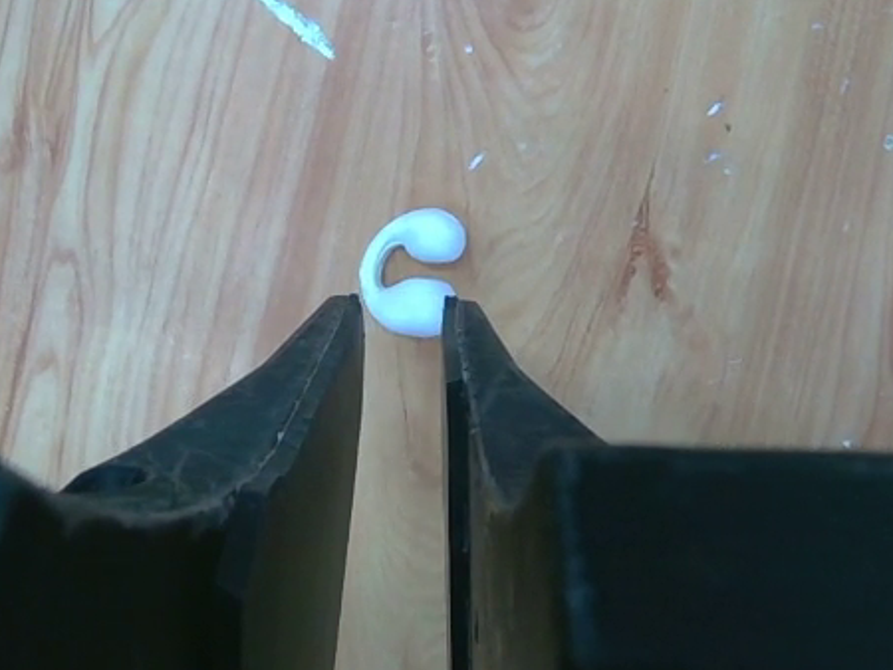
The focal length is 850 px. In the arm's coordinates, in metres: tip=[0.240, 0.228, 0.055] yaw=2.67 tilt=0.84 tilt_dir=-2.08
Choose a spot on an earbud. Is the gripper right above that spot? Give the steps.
Earbud: pixel (407, 306)
Where the gripper would land: (392, 296)
Offset right in the picture ≈ 0.003 m
Offset up in the picture ≈ -0.002 m
Picture right, in the arm's axes = (cos(yaw), sin(yaw)) = (cos(2.67), sin(2.67)) = (-0.891, 0.454)
Picture up, in the arm's axes = (-sin(yaw), cos(yaw)) = (-0.454, -0.891)
Move = offset right × picture right + offset up × picture up = 0.003 × (-0.891, 0.454) + (-0.002) × (-0.454, -0.891) = (-0.002, 0.003) m
New position = tip + move = (0.240, 0.228) + (-0.002, 0.003) = (0.238, 0.231) m
Length of the move = √((-0.002)² + 0.003²) = 0.004 m
Lined up (within 0.02 m)? 0.004 < 0.02, so yes
